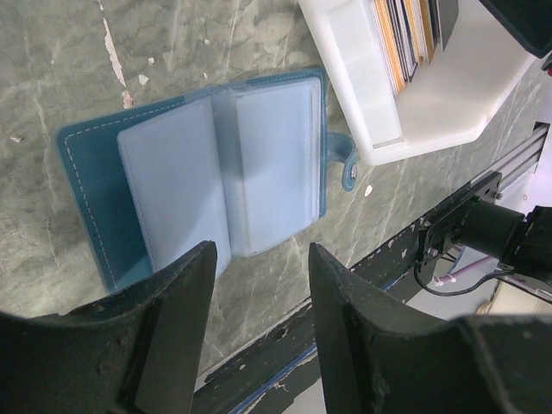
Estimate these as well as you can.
* **the surface at <486, 211> → the surface at <280, 40> length:** 35.3 cm
* **farthest of the surface at <413, 299> and the surface at <423, 181>:** The surface at <413, 299>
* **nearer item, the surface at <291, 371> vs the surface at <79, 75>:** The surface at <79, 75>
* **the surface at <28, 215> depth from viewpoint:** 13.7 cm
* **the surface at <423, 181> ↔ the surface at <79, 75> distance:** 32.0 cm
* **the surface at <280, 40> z-depth:** 18.4 cm
* **the surface at <486, 211> observed depth:** 40.9 cm
